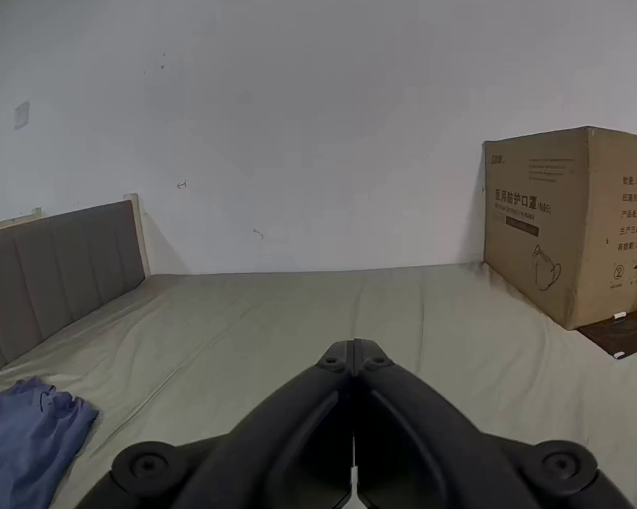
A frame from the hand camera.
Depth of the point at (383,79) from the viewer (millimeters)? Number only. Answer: 974
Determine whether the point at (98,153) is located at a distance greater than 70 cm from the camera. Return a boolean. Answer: True
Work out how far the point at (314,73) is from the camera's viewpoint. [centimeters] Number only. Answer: 99.8
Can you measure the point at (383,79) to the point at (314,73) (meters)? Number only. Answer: 0.267
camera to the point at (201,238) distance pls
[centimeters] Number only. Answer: 123.8
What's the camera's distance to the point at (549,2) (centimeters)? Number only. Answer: 71.0
